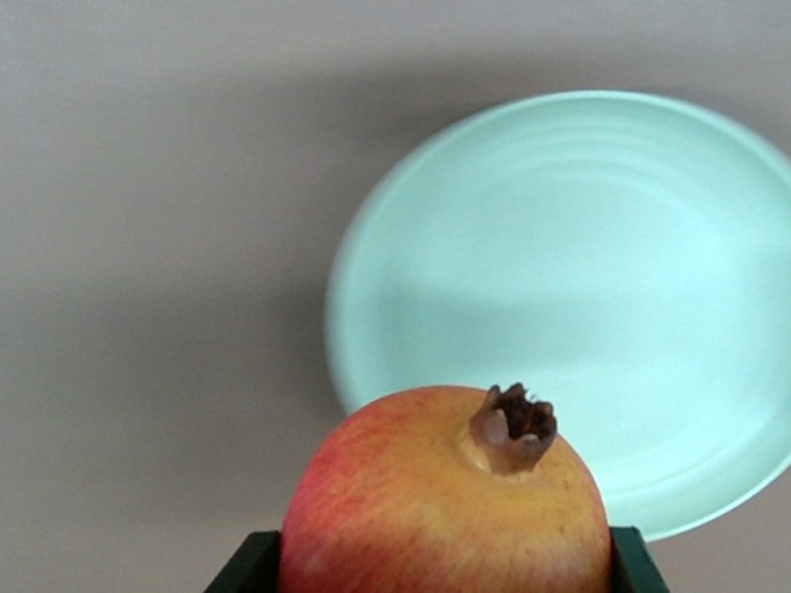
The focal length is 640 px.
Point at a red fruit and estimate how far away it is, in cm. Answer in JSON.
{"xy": [444, 554], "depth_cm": 12.5}
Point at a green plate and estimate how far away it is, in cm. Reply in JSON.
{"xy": [611, 251], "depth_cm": 28.8}
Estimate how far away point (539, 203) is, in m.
0.281
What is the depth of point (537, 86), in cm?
26.3
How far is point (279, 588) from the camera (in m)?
0.138
